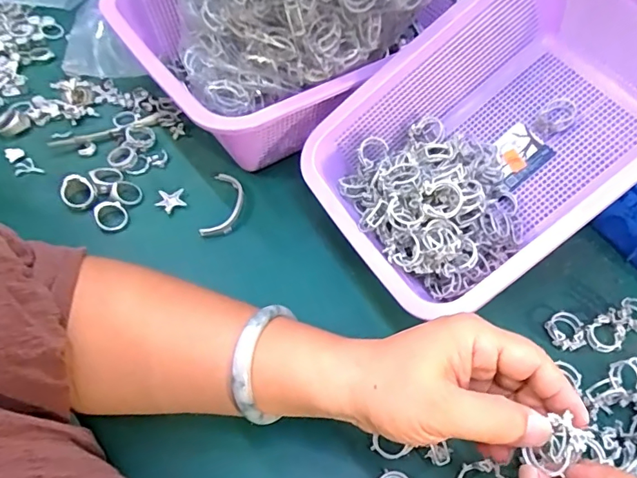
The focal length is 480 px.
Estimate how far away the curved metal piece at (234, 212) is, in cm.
40.2
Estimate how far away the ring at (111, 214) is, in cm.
38.7
